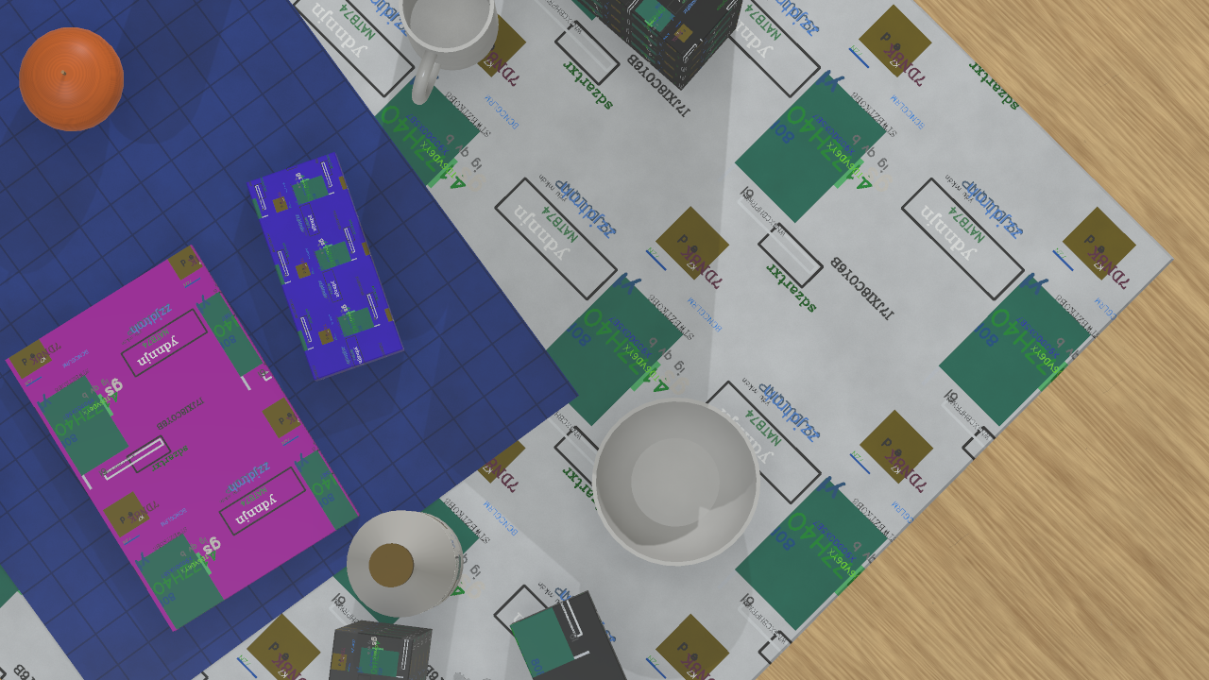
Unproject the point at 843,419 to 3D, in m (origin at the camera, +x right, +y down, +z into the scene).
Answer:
(0.182, 0.061, 2.921)

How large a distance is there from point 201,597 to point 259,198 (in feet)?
0.998

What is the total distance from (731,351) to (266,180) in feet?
1.232

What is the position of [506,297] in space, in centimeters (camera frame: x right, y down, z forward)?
(-7.4, -3.2, 292.5)

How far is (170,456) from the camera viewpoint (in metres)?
2.907

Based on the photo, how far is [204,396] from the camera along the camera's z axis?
9.545 ft

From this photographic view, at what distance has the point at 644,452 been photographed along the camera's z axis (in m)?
2.916

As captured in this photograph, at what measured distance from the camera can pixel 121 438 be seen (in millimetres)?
2908

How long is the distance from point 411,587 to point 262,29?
0.497m

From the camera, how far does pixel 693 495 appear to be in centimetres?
291.4

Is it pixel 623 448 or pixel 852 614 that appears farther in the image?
pixel 852 614

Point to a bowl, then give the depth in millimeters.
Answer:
(675, 482), 2915 millimeters

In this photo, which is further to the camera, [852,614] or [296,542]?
[852,614]

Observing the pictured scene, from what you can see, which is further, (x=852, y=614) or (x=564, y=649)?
(x=852, y=614)

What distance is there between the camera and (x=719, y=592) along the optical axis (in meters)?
2.915

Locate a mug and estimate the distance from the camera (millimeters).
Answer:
(447, 37), 2932 millimeters

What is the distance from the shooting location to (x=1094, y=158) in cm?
373.5

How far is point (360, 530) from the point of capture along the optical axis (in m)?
2.728

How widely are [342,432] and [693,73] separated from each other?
0.381m
